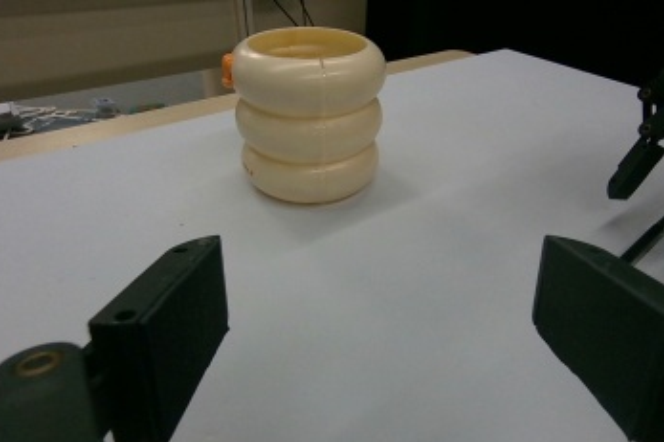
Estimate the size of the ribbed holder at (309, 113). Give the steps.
Actual span: about 13.0 cm
Edges: (305, 27), (305, 203)
Span in the image = 203 - 27 = 176 px
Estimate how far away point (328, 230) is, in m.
0.28
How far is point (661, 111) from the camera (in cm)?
25.0
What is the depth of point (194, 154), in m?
0.35
